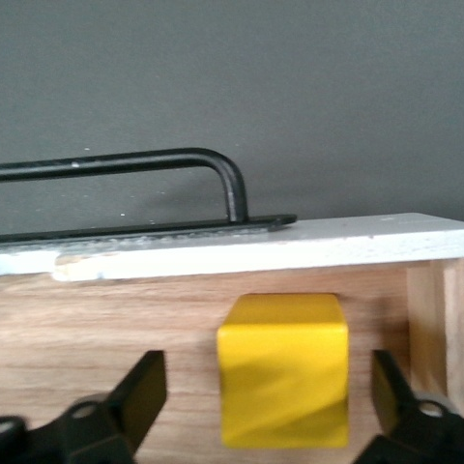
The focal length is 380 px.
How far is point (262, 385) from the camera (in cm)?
14.1
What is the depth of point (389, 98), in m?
0.28
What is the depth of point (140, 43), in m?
0.28
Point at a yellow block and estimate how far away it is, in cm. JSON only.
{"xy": [281, 343], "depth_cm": 13.9}
